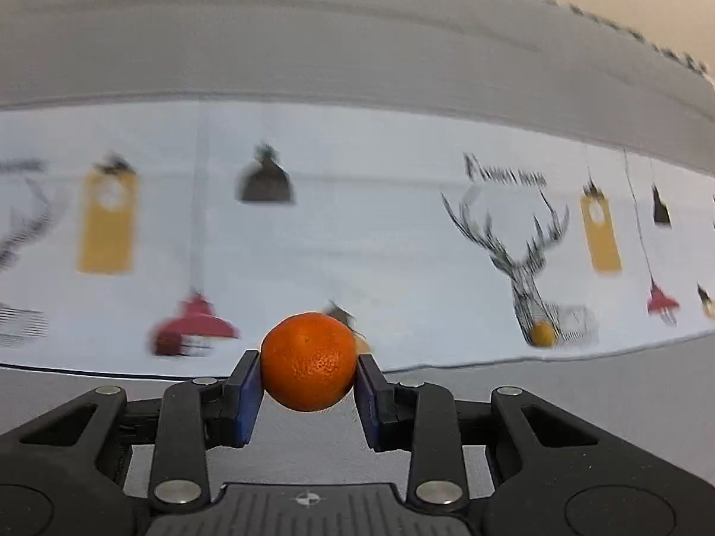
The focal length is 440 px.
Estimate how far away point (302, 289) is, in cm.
44.7
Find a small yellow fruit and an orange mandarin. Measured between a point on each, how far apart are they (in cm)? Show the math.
Small yellow fruit: pixel (543, 334), depth ≈ 44.2 cm
Orange mandarin: pixel (309, 361), depth ≈ 12.9 cm
Offset in the image plane ≈ 26.6 cm
Depth offset = 44.2 − 12.9 = 31.3 cm
Distance = √(offset in the image plane² + depth offset²) = √(26.6² + 31.3²) = 41.1 cm
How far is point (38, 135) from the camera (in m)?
0.433
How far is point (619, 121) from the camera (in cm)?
55.7
